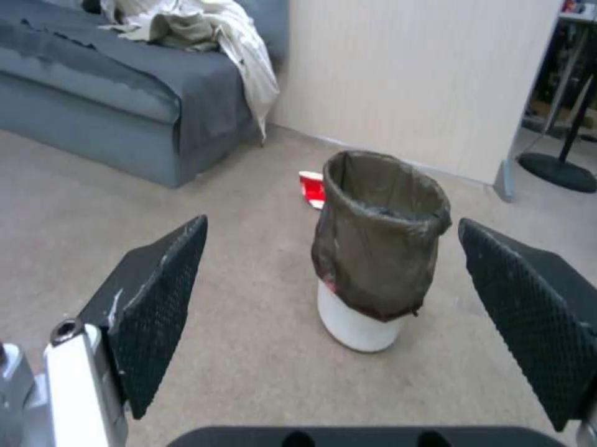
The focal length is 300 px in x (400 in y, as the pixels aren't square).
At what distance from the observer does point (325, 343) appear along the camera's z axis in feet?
2.087

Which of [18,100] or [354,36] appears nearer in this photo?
[18,100]

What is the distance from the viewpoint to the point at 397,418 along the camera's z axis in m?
0.539

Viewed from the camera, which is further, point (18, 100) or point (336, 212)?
point (18, 100)

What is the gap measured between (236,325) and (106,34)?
0.989m

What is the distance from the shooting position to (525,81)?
133.8 cm

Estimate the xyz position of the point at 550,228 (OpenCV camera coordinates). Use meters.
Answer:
(1.035, 0.010, 1.248)

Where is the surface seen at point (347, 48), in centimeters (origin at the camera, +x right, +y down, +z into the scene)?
(23.7, -63.0, 144.7)

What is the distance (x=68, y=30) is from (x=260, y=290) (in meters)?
0.953

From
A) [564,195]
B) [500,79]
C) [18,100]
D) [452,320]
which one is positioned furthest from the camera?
[564,195]

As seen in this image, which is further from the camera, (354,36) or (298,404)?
(354,36)

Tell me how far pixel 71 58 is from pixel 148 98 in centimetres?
27.8

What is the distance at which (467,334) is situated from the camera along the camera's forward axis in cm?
72.0

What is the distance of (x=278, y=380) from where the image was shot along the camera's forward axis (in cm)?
55.5

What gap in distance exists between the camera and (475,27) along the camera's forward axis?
1.313 meters

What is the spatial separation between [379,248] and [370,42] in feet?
3.729

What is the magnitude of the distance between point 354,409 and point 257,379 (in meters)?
0.174

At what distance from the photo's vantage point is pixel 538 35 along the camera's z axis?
127.6 centimetres

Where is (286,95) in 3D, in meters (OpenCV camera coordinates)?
(-0.056, -0.504, 1.584)

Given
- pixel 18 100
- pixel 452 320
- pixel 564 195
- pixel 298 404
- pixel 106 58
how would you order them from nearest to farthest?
pixel 298 404 → pixel 452 320 → pixel 106 58 → pixel 18 100 → pixel 564 195

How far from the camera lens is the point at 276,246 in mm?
867

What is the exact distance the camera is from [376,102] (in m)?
1.498

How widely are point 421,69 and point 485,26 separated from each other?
0.901ft
